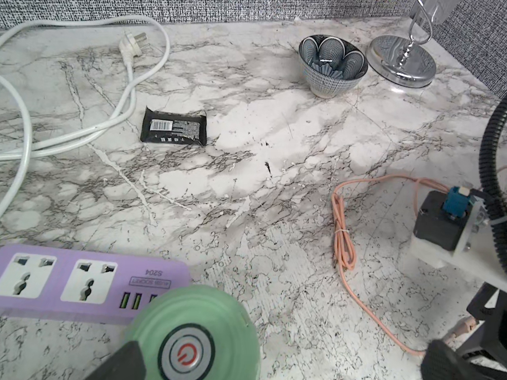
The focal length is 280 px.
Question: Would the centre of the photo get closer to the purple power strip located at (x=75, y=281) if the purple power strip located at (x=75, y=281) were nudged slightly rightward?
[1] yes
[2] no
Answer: 1

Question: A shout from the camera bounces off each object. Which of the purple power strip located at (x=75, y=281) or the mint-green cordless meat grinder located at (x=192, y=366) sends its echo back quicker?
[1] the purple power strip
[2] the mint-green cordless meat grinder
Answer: 2

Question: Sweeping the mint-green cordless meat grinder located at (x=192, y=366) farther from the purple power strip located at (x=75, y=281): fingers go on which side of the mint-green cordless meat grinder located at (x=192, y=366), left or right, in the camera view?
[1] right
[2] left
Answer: 2

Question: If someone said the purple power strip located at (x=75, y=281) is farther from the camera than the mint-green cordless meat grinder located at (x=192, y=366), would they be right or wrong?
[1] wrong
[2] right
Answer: 2

